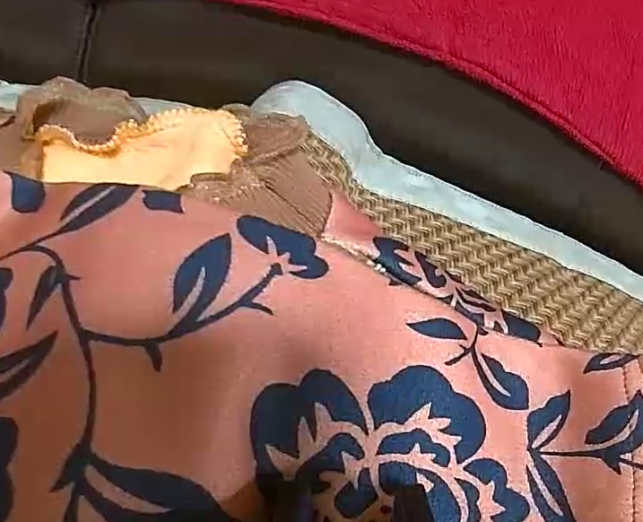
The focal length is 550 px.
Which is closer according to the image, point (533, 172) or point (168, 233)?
point (168, 233)

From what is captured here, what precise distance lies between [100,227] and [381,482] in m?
0.096

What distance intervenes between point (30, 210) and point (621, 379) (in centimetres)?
17.8

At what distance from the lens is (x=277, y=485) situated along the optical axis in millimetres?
109

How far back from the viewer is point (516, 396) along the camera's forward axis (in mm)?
137

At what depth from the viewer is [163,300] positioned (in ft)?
0.418

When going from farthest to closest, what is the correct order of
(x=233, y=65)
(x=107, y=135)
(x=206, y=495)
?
(x=233, y=65) → (x=107, y=135) → (x=206, y=495)

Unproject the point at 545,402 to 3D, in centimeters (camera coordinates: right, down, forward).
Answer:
(6.1, 3.7, 13.8)

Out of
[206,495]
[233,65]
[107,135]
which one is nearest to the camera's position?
[206,495]

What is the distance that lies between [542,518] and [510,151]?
0.286 meters

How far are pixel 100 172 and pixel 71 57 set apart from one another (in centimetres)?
19.4

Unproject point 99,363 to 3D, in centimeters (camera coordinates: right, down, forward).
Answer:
(-5.0, 2.2, 11.6)

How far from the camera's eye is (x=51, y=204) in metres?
0.148

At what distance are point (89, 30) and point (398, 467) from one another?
1.179ft

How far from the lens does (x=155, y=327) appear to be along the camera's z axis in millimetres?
123

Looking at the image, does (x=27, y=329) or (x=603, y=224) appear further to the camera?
(x=603, y=224)

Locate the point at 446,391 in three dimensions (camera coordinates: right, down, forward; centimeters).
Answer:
(3.1, 3.2, 13.2)

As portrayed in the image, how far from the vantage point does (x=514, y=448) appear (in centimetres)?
12.8

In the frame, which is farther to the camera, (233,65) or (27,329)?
(233,65)

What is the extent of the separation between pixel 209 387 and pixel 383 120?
0.276 m

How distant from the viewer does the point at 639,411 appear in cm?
13.2

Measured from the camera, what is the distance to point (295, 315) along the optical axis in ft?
0.433

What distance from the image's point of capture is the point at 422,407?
12.8 cm
